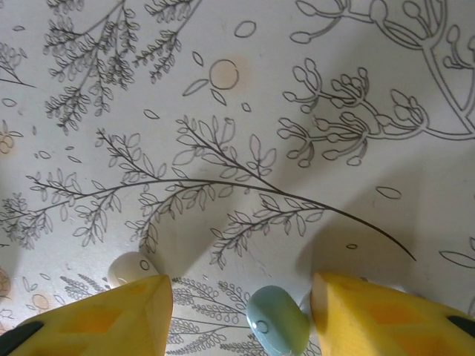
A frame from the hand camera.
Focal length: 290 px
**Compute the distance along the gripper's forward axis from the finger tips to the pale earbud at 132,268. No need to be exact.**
~1 cm

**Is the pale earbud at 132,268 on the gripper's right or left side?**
left

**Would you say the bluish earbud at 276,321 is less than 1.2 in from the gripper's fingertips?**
yep

